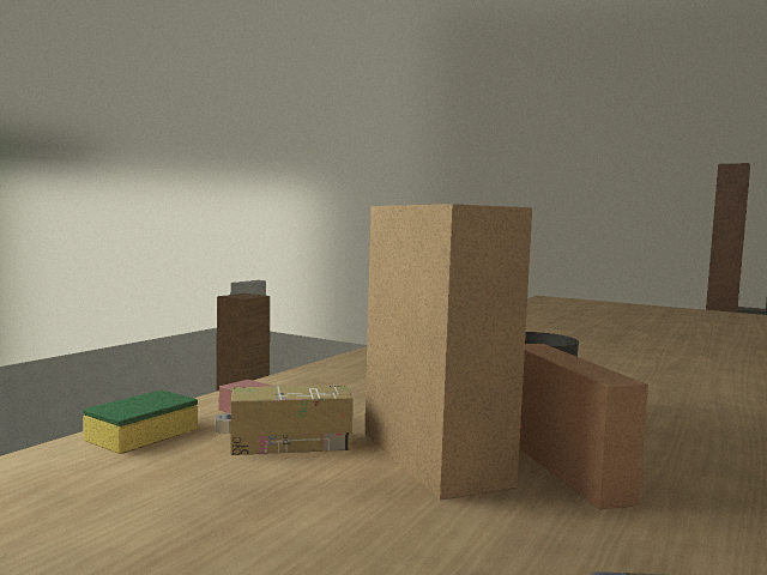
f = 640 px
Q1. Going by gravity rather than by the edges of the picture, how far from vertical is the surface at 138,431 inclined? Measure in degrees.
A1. Approximately 0 degrees.

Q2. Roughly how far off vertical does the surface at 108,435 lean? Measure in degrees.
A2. Approximately 0 degrees.

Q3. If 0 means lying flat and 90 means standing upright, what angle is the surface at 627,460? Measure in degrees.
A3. Approximately 90 degrees.

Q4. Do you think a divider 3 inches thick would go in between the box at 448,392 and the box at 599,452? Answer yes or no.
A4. No.

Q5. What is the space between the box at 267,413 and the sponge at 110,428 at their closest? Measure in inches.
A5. Approximately 2 inches.

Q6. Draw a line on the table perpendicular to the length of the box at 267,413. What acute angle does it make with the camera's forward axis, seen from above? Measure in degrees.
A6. Approximately 12 degrees.

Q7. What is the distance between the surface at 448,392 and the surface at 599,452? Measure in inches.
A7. Approximately 5 inches.

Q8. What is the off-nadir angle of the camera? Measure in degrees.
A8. Approximately 84 degrees.

